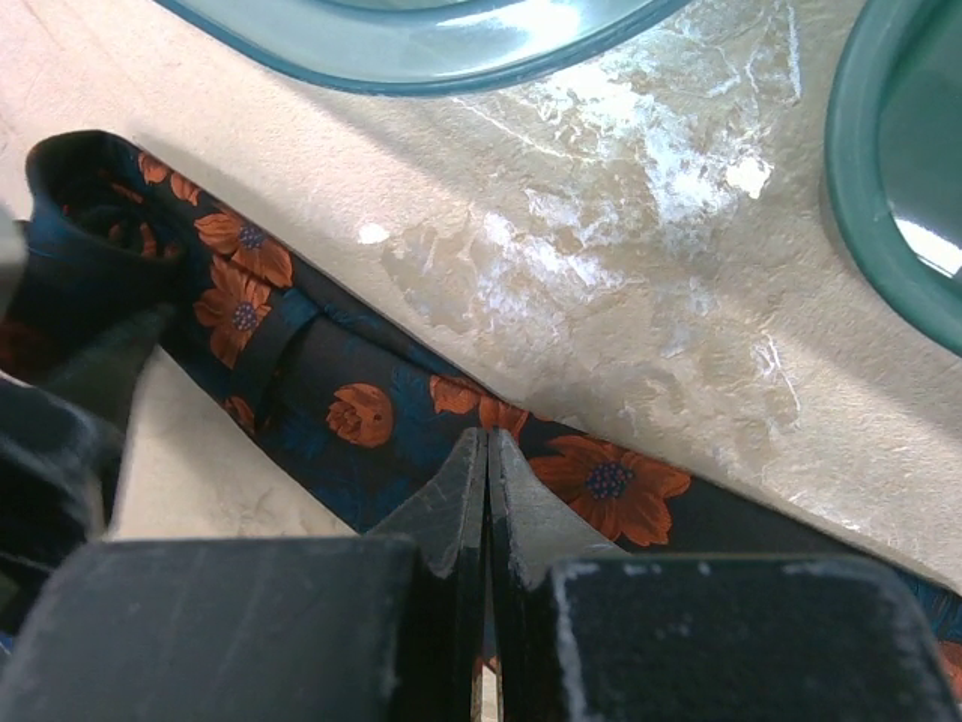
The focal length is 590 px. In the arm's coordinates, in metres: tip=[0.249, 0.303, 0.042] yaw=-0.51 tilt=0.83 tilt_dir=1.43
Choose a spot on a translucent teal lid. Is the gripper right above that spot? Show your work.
Translucent teal lid: at (355, 45)
Where the gripper would land: (520, 421)
Offset right in the picture ≈ -0.002 m
Offset up in the picture ≈ 0.076 m
Picture right, in the arm's axes = (cos(yaw), sin(yaw)) = (cos(-0.51), sin(-0.51)) = (0.873, -0.488)
Picture up, in the arm's axes = (-sin(yaw), cos(yaw)) = (0.488, 0.873)
Move = offset right × picture right + offset up × picture up = -0.002 × (0.873, -0.488) + 0.076 × (0.488, 0.873) = (0.035, 0.067) m
New position = tip + move = (0.249, 0.303) + (0.035, 0.067) = (0.284, 0.370) m
Length of the move = √(0.035² + 0.067²) = 0.076 m
Lined up (within 0.02 m)? 0.076 ≥ 0.02, so no
